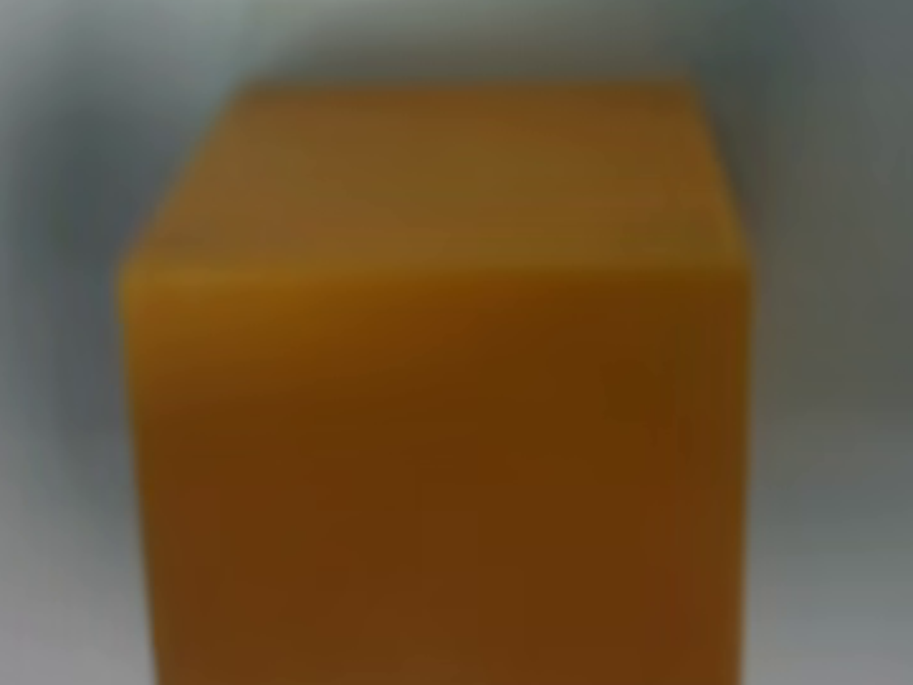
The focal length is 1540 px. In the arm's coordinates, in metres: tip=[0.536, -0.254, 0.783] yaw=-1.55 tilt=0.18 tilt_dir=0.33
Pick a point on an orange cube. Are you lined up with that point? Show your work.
Orange cube: at (441, 352)
Going straight down, the gripper lands at: (515, 506)
Offset right in the image ≈ -0.006 m
Offset up in the image ≈ 0.015 m
Image right, in the arm's axes = (cos(yaw), sin(yaw)) = (cos(-1.55), sin(-1.55)) = (0.021, -1.000)
Image up, in the arm's axes = (-sin(yaw), cos(yaw)) = (1.000, 0.021)
Move = offset right · image right + offset up · image up = -0.006 · (0.021, -1.000) + 0.015 · (1.000, 0.021) = (0.015, 0.006) m
Goal = tip + move = (0.536, -0.254) + (0.015, 0.006) = (0.551, -0.248) m
Distance to move = √(0.015² + 0.006²) = 0.016 m
Lined up (within 0.02 m)? 0.016 < 0.02, so yes
